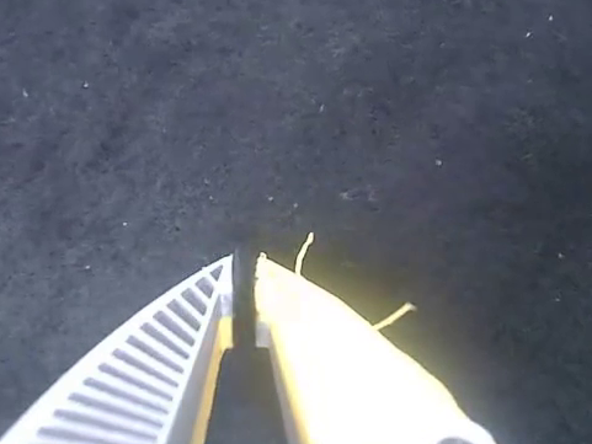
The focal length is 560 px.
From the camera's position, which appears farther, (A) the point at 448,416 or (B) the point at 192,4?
(B) the point at 192,4

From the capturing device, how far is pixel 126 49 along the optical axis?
132 mm

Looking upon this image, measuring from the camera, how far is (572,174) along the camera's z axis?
0.468 ft

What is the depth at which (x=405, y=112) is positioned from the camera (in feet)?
0.45

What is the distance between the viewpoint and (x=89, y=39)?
13.2cm

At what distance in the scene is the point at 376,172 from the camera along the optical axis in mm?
139

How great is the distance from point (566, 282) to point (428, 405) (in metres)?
0.08

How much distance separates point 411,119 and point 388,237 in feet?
0.10

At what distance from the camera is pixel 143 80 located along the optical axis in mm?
133

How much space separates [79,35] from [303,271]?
0.08m

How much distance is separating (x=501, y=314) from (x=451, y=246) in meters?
0.02

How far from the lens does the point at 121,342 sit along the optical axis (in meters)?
0.10

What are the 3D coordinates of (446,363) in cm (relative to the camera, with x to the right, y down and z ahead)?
(3.8, 3.6, 14.4)

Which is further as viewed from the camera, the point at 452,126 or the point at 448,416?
the point at 452,126

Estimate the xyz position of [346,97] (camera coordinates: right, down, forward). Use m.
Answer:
(0.012, -0.031, 0.137)

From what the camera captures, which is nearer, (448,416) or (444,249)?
(448,416)

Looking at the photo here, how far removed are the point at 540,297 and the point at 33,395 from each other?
0.13 meters

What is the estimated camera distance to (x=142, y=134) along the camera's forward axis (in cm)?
13.4

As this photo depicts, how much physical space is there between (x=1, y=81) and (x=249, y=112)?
2.30 inches

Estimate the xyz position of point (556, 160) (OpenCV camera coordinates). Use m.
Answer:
(0.066, -0.016, 0.142)

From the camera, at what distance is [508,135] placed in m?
0.14
